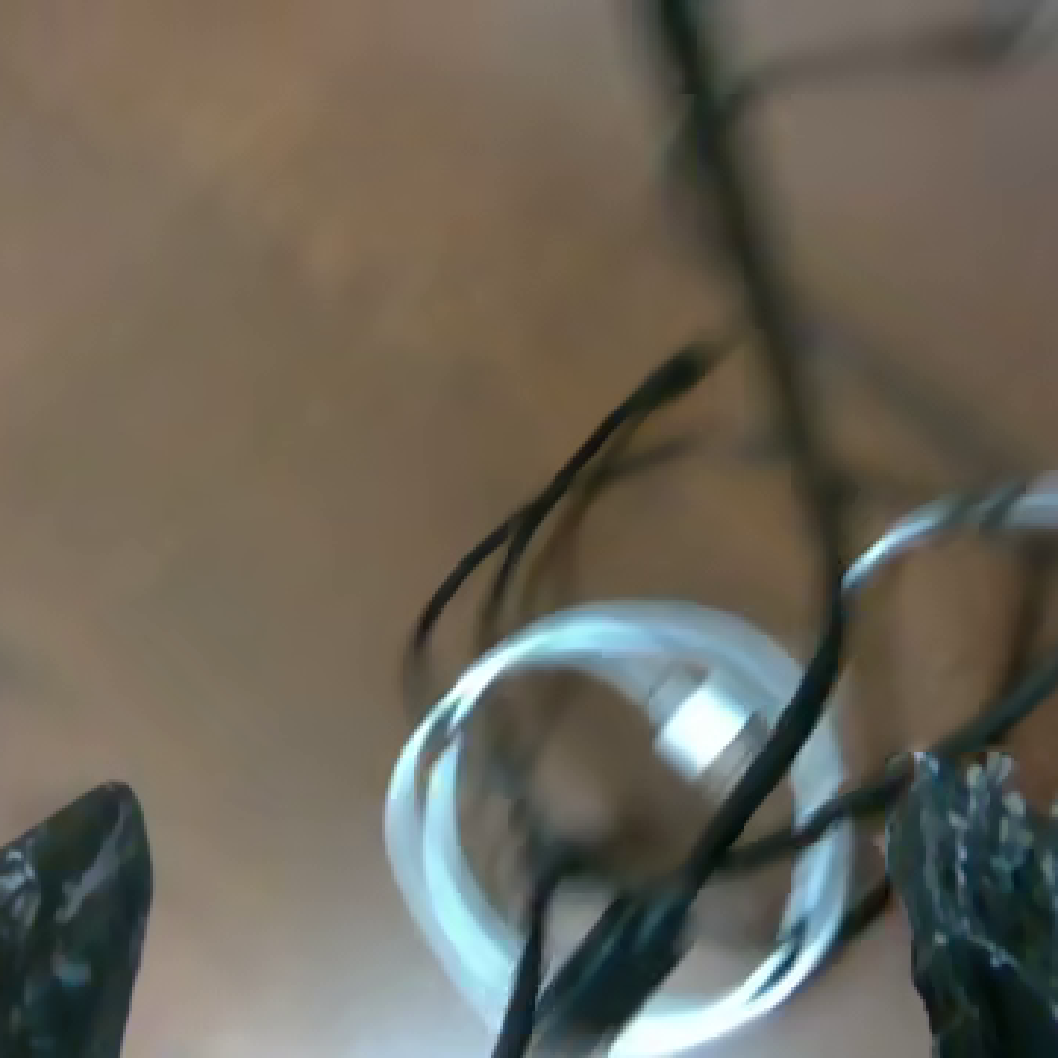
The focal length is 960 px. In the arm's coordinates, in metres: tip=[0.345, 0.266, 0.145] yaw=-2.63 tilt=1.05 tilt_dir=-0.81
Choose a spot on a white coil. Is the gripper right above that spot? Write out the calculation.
White coil: at (615, 780)
Going straight down, the gripper lands at: (764, 1020)
Offset right in the picture ≈ -0.030 m
Offset up in the picture ≈ 0.058 m
Picture right, in the arm's axes = (cos(yaw), sin(yaw)) = (cos(-2.63), sin(-2.63)) = (-0.872, -0.490)
Picture up, in the arm's axes = (-sin(yaw), cos(yaw)) = (0.490, -0.872)
Move = offset right × picture right + offset up × picture up = -0.030 × (-0.872, -0.490) + 0.058 × (0.490, -0.872) = (0.055, -0.036) m
New position = tip + move = (0.345, 0.266) + (0.055, -0.036) = (0.400, 0.230) m
Distance to move = √(0.055² + (-0.036)²) = 0.066 m
Lined up (within 0.02 m)? 0.066 ≥ 0.02, so no
